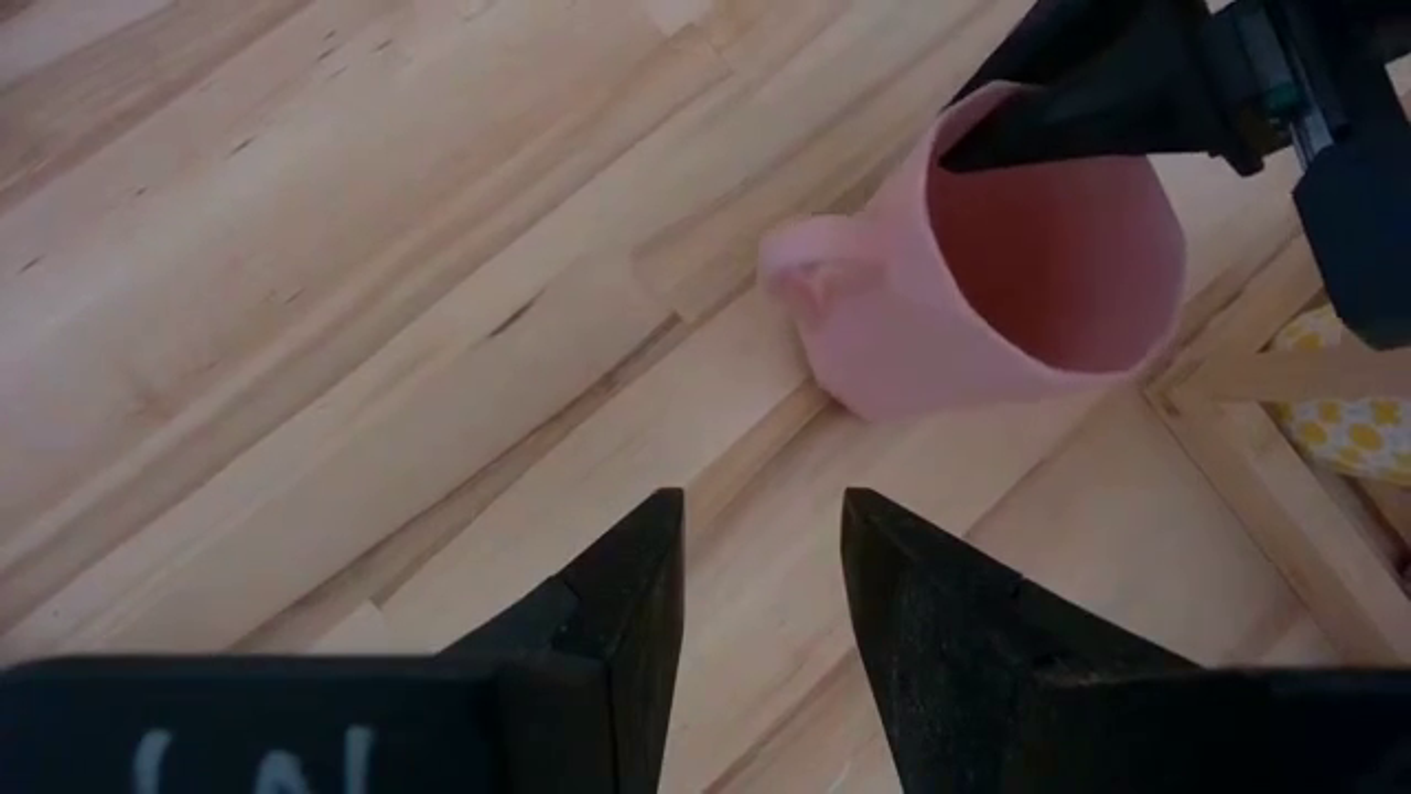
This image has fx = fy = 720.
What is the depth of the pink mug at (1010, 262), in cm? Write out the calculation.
True span ≈ 12.3 cm
Endpoints: (830, 389), (1149, 165)
Apparent span = √((1149 - 830)² + (389 - 165)²) = 390 px
Depth = focal length · true span / apparent span = 720 · 12.3 / 390 = 22.7 cm
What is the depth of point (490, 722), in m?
0.035
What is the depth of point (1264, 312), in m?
0.308
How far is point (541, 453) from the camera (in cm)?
26.8
